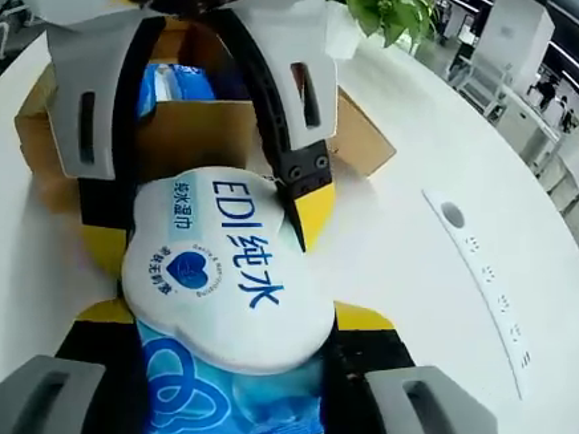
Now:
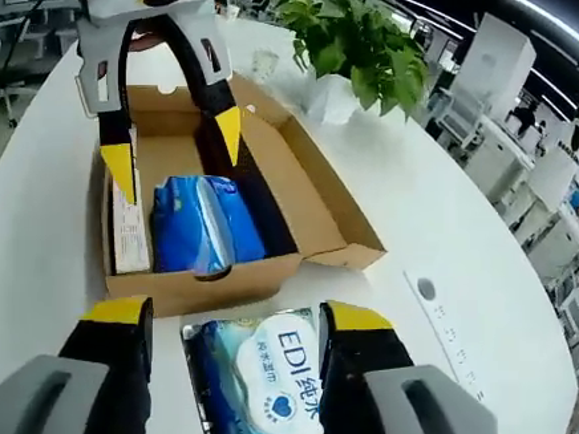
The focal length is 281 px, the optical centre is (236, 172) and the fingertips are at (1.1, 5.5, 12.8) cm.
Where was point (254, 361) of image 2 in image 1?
[160, 202]
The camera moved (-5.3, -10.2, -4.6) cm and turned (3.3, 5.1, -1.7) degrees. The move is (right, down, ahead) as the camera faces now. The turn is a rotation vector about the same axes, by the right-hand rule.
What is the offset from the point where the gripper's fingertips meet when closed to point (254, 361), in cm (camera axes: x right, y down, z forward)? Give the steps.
Match in image 1: (160, 202)
Lens distortion: too large to triangulate
Depth ≈ 16.5 cm
Right of the camera ≈ 1.3 cm
Down from the camera ≈ 13.4 cm
Offset = (right, down, depth) − fingertips = (1.3, 13.4, 16.5) − (1.1, 5.5, 12.8) = (0.2, 7.9, 3.7) cm
Would closing now pinch that exact spot? no
